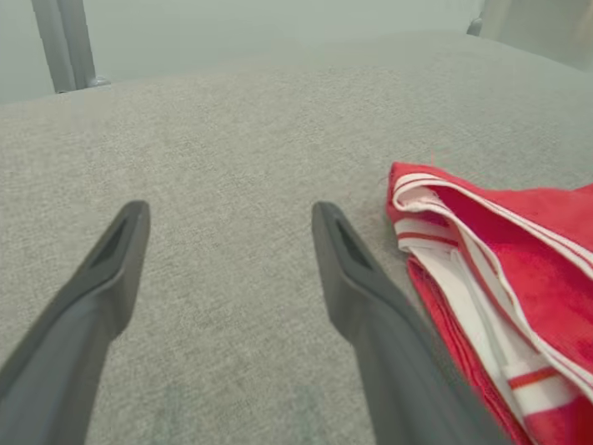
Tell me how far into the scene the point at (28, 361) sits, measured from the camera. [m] 0.060 m.
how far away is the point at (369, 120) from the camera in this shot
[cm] 31.6 cm.
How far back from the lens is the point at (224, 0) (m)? 0.649 m.
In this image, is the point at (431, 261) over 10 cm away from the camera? Yes.
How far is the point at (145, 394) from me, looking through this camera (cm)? 14.0 cm.
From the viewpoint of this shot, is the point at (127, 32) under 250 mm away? No.
